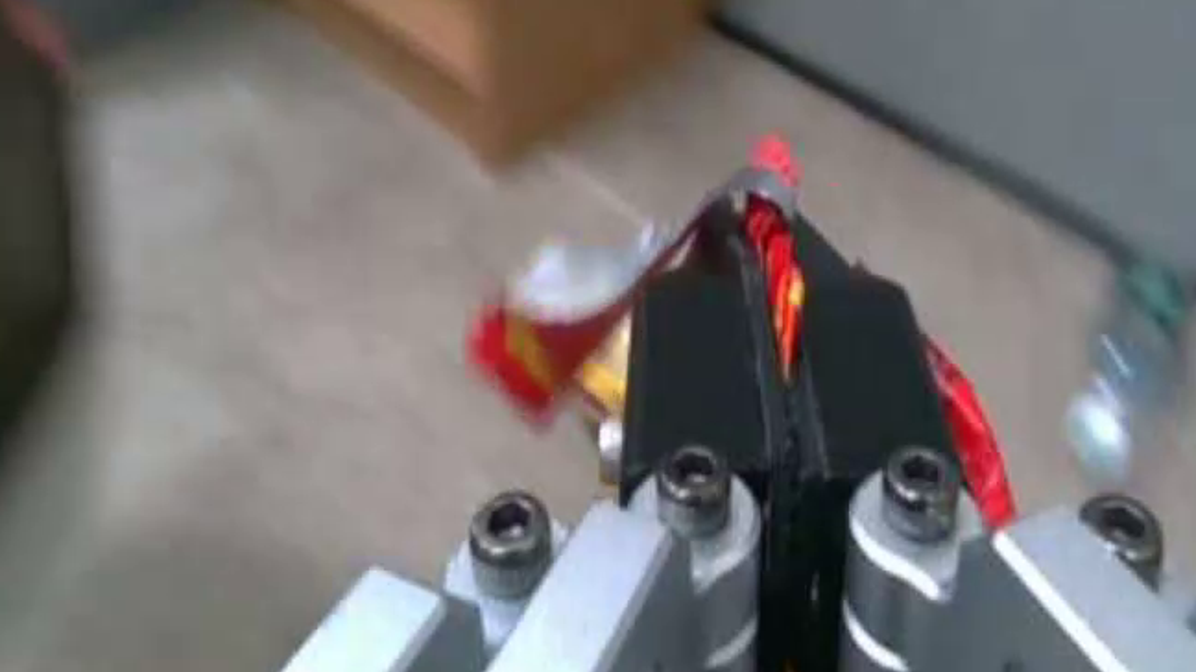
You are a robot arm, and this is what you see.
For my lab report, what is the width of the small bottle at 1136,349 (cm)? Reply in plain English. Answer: Best guess: 6.9 centimetres.
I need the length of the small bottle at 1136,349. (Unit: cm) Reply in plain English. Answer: I make the small bottle at 1136,349 about 15.7 centimetres.
